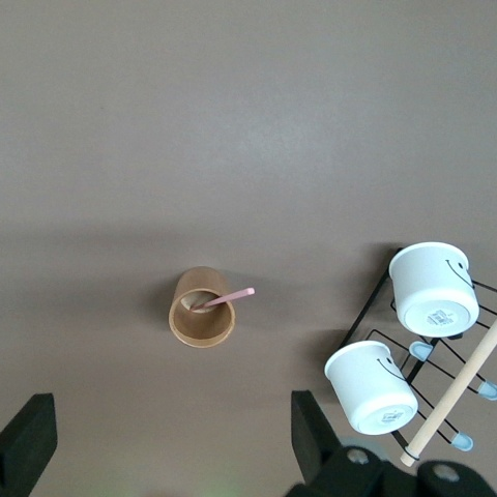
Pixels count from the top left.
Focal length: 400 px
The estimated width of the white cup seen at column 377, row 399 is 8.6 cm.
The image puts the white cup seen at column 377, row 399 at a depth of 47.7 cm.
